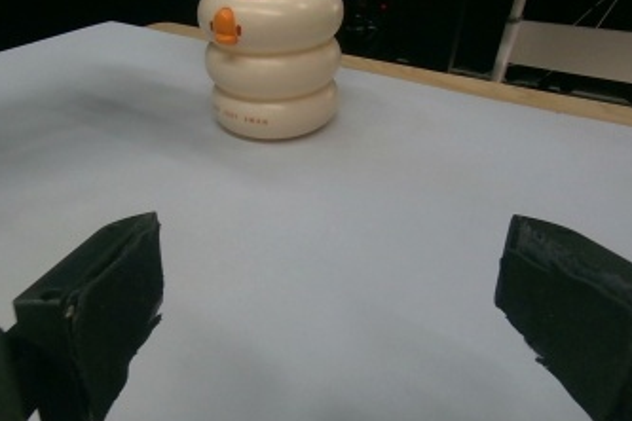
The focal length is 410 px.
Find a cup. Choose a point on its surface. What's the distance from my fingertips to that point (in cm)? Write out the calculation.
Where the fingertips would meet: pixel (320, 237), depth ≈ 11.2 cm
Cup: pixel (272, 54), depth ≈ 27.2 cm
Ahead = object depth − fingertip depth = 27.2 − 11.2 = 16.0 cm
Right of the fingertips ≈ -1.9 cm
Down from the fingertips ≈ -11.2 cm
Straight-line distance = √(ahead² + right² + down²) = √(16.0² + (-1.9)² + (-11.2)²) = 19.6 cm
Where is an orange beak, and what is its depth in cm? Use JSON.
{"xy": [224, 29], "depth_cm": 26.2}
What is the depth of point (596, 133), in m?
0.315
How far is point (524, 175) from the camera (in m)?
0.273
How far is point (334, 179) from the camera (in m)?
0.275
